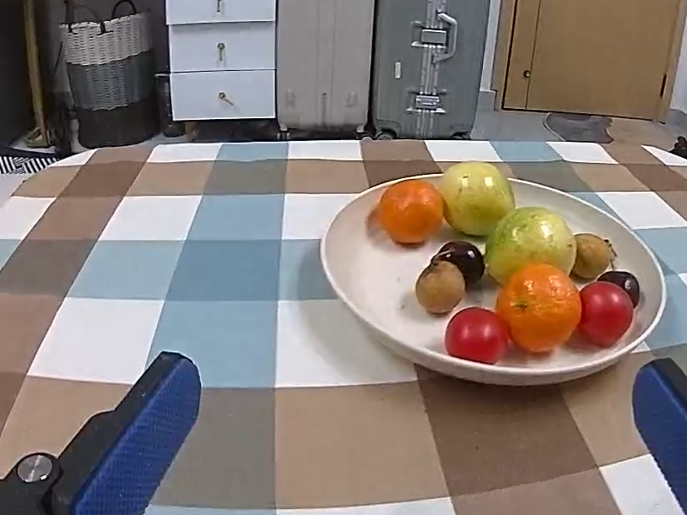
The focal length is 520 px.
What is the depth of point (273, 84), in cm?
153.8
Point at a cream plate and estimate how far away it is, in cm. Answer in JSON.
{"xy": [375, 274], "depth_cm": 29.8}
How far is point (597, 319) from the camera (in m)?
0.242
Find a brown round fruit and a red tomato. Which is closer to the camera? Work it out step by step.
Brown round fruit: at (440, 285), depth: about 26.2 cm
Red tomato: at (478, 335), depth: about 22.2 cm
Depths: 22.2 < 26.2
Closer to the camera: red tomato
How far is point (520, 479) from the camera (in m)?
0.184
